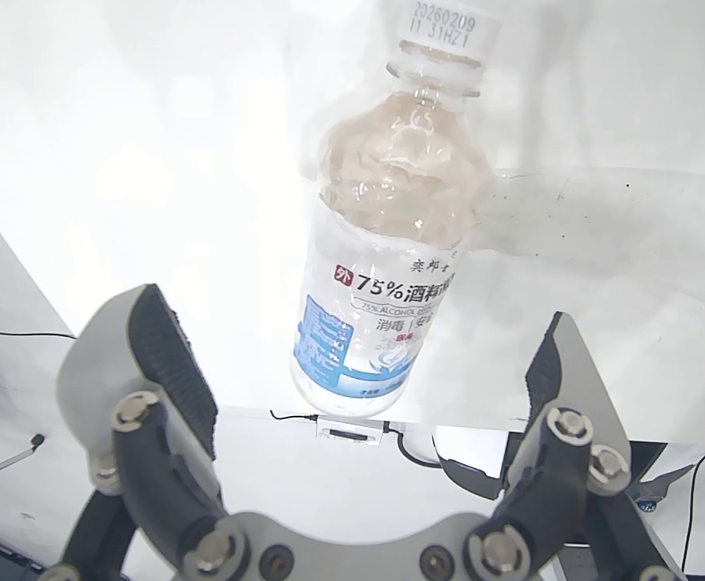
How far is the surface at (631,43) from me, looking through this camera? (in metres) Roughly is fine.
0.13
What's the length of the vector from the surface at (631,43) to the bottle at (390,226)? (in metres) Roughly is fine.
0.11
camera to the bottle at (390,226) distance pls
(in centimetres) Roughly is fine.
12
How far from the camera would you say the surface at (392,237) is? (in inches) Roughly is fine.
5
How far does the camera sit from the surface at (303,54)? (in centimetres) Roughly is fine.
15
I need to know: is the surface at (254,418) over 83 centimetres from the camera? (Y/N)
Y.
